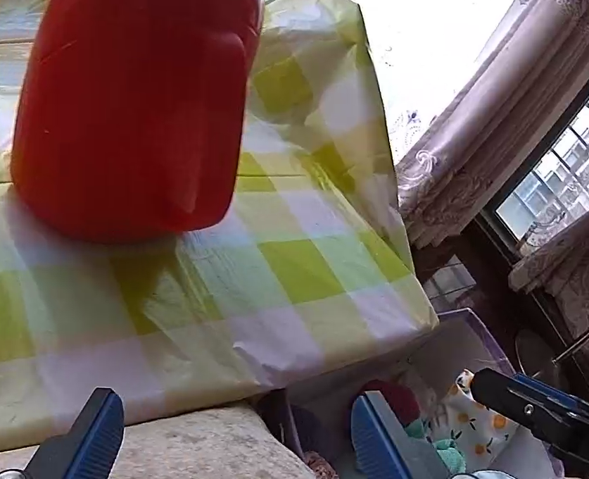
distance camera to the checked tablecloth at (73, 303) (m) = 0.210
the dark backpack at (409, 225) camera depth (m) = no dark backpack in view
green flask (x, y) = green flask not visible
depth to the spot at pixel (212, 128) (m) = 0.189
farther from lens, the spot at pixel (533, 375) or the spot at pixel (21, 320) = spot at pixel (533, 375)
